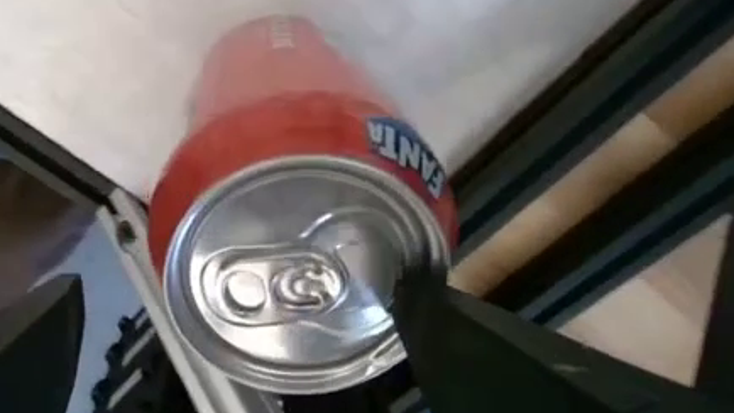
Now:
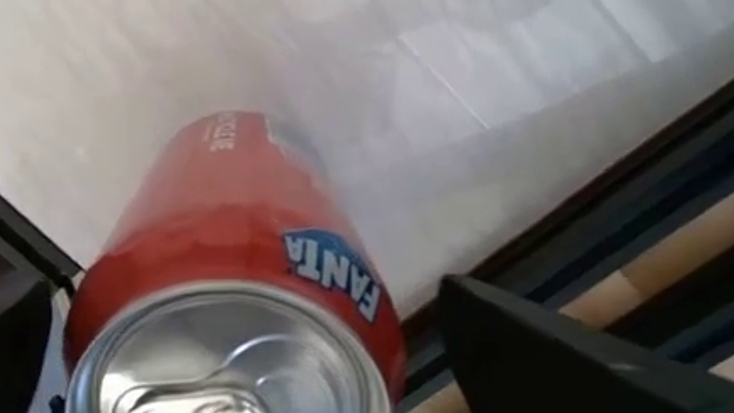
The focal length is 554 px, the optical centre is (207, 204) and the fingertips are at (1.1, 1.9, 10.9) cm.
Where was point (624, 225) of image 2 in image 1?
[639, 70]
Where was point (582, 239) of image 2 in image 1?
[601, 89]
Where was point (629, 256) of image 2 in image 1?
[648, 100]
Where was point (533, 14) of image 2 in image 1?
out of view
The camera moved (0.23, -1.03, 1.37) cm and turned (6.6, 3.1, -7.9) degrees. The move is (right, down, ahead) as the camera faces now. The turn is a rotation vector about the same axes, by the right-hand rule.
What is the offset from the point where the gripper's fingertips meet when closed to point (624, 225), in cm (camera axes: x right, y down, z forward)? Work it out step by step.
Same point in image 1: (639, 70)
Lens distortion: small, but the point shifts too little to triangulate reliably
Depth ≈ 18.5 cm
Right of the camera ≈ 14.1 cm
Down from the camera ≈ 0.7 cm
Offset = (right, down, depth) − fingertips = (14.1, 0.7, 18.5) − (1.1, 1.9, 10.9) = (13.0, -1.2, 7.6) cm
Would closing now pinch that exact spot? no
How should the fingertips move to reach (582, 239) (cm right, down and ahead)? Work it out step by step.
Same point in image 1: (601, 89)
Lens distortion: small, but the point shifts too little to triangulate reliably
Depth ≈ 19.0 cm
Right of the camera = (x − centre x) × depth / focal length = (582 − 207) × 19.0 / 554 = 12.9 cm
Down from the camera = (y − centre y) × depth / focal length = (239 − 204) × 19.0 / 554 = 1.2 cm
Offset = (right, down, depth) − fingertips = (12.9, 1.2, 19.0) − (1.1, 1.9, 10.9) = (11.8, -0.7, 8.1) cm
Would closing now pinch that exact spot? no
